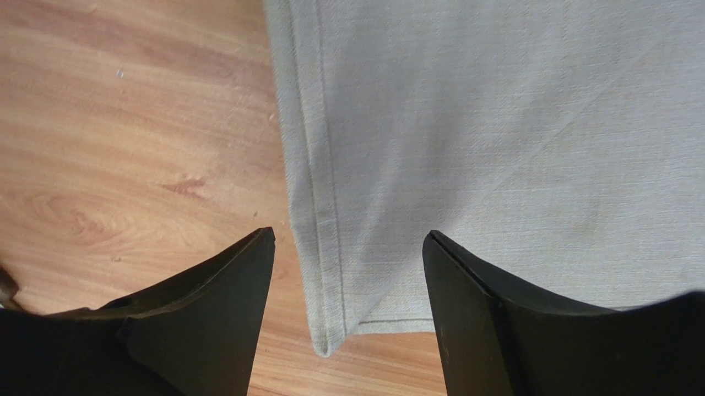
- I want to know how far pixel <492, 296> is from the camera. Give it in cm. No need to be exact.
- From the viewpoint of this photo, pixel <492, 296> is 8 cm away.
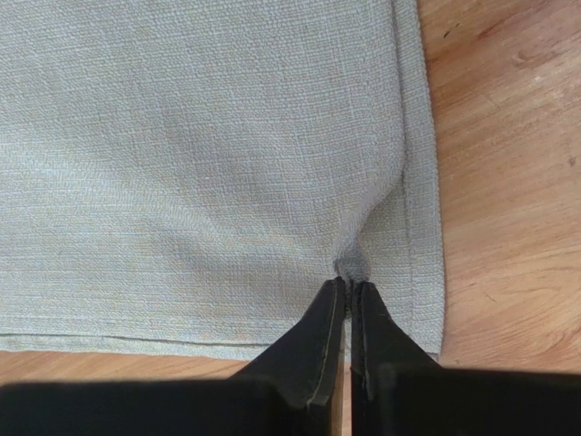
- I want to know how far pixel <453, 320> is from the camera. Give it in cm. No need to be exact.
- From the viewpoint of this photo, pixel <453, 320> is 16 cm away.
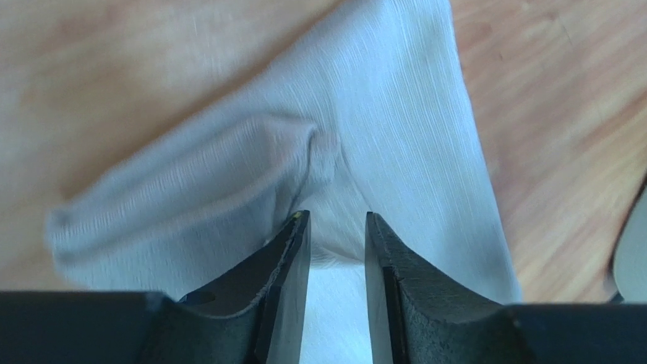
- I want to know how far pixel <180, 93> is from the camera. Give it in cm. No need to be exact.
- From the viewpoint of this photo, pixel <180, 93> is 13 cm away.
